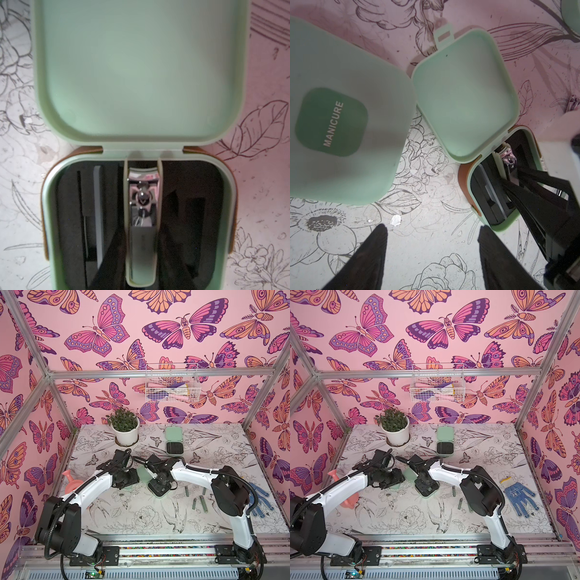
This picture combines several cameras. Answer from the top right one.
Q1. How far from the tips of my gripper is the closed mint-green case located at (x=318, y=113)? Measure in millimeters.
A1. 105

